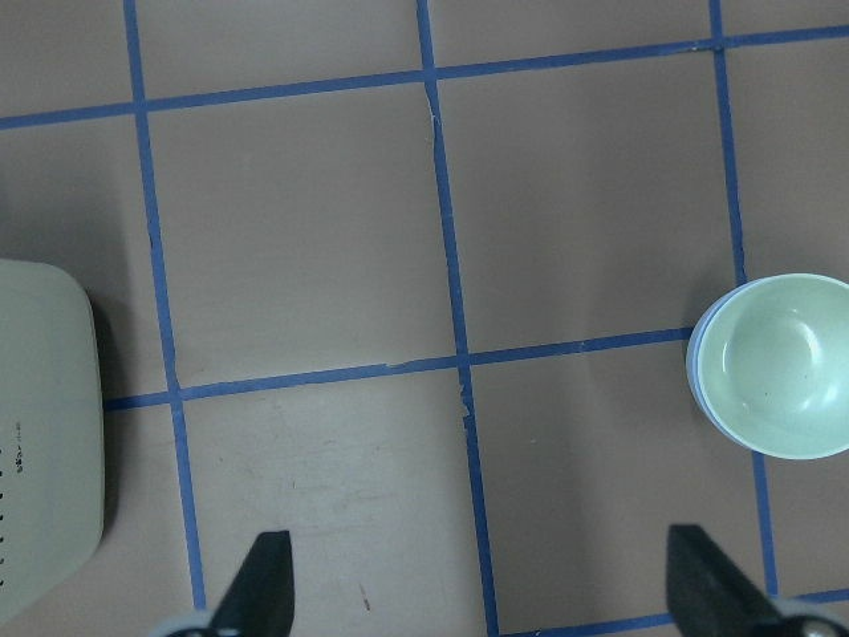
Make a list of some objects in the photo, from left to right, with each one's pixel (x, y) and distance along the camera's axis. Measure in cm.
1. white plastic box: [52, 463]; 43.1 cm
2. light green bowl: [768, 361]; 51.4 cm

